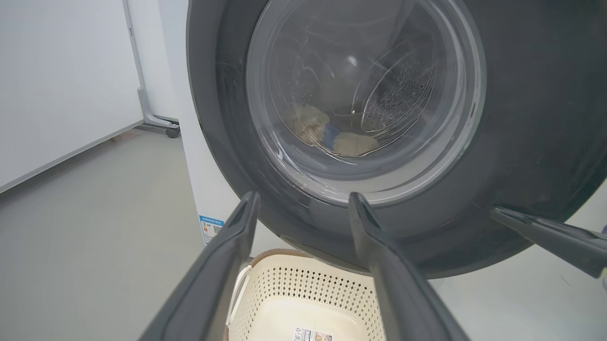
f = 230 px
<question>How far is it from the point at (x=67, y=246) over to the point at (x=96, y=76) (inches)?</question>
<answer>~28.6 inches</answer>
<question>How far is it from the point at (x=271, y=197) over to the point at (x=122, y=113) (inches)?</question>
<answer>~44.4 inches</answer>
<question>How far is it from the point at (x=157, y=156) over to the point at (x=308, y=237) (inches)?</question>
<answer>~38.4 inches</answer>
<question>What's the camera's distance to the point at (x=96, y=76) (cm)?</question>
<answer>~94.3 centimeters</answer>
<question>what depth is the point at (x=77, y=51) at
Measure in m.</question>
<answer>~0.845 meters</answer>
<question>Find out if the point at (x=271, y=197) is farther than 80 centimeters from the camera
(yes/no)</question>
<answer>no</answer>
